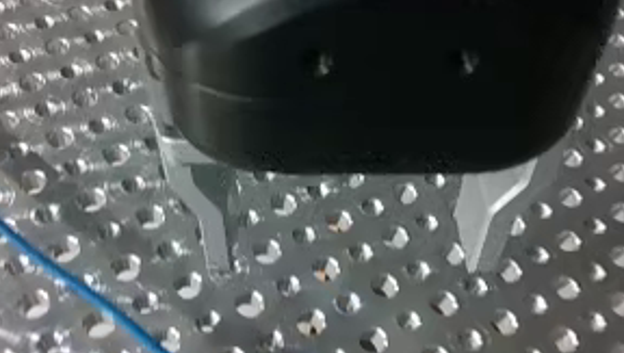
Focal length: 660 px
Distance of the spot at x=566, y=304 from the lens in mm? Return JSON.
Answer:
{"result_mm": 221}
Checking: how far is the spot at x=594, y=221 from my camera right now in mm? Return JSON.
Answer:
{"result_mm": 244}
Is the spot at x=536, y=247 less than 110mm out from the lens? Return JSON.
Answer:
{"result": false}
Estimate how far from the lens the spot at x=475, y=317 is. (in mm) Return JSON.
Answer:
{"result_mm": 212}
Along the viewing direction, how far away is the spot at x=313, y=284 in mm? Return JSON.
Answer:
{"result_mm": 210}
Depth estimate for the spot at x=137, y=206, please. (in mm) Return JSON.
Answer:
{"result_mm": 217}
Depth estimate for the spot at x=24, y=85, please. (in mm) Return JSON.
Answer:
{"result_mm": 242}
